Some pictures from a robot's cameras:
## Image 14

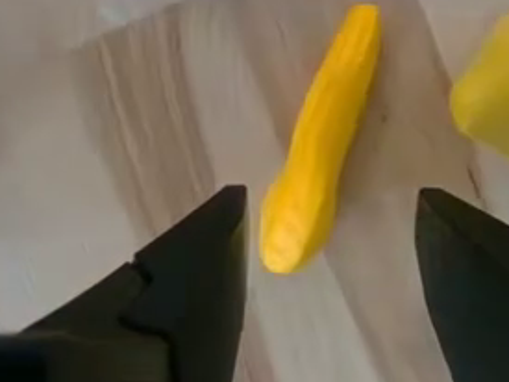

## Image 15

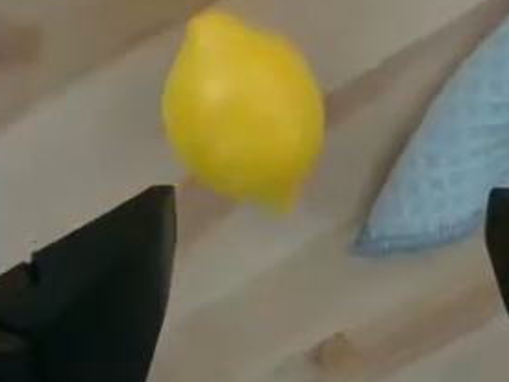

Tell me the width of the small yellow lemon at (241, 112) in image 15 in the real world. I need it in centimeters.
To grasp the small yellow lemon at (241, 112) in image 15, the gripper must open about 4.5 cm.
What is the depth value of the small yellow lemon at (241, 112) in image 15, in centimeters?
The photo places the small yellow lemon at (241, 112) in image 15 at a depth of 15.3 cm.
